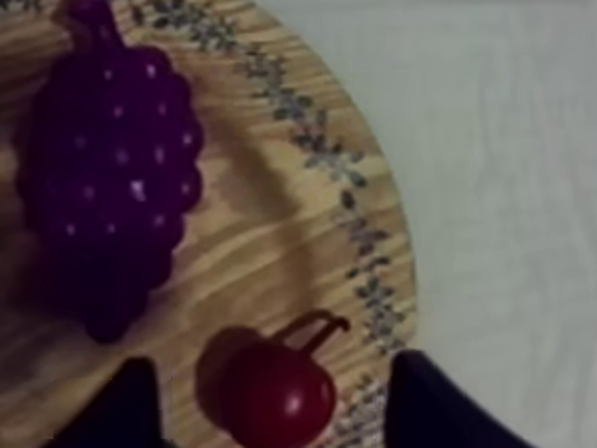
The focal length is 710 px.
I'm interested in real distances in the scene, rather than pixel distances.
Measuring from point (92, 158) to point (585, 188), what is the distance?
0.908 ft

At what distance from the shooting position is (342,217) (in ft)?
1.079

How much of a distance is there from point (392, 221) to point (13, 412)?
195 mm

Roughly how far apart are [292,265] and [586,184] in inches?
7.37

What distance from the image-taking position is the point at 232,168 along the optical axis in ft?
1.043

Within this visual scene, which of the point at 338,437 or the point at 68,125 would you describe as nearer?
the point at 68,125

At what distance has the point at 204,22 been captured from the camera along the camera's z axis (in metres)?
0.305

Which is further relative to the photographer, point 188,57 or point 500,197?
point 500,197

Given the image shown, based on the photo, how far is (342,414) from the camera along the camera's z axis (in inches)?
13.13

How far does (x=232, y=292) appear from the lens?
32.2 cm

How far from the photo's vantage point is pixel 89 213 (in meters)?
0.264

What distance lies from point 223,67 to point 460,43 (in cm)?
13.5

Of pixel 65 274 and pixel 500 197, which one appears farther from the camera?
pixel 500 197

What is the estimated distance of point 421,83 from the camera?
35.6 cm

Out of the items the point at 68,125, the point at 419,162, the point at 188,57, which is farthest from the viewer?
the point at 419,162

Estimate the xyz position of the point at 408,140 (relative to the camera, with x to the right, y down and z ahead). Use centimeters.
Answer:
(5.5, -4.2, 35.3)

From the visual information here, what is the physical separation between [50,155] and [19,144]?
1.48 inches

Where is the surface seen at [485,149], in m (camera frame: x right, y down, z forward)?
(0.100, -0.039, 0.368)

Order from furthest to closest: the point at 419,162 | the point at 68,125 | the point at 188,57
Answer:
the point at 419,162 → the point at 188,57 → the point at 68,125

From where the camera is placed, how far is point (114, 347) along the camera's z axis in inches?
12.05

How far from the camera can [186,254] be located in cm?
31.5

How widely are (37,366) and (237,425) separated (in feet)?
0.301

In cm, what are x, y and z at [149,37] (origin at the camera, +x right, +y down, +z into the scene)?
(-6.5, -8.1, 29.9)
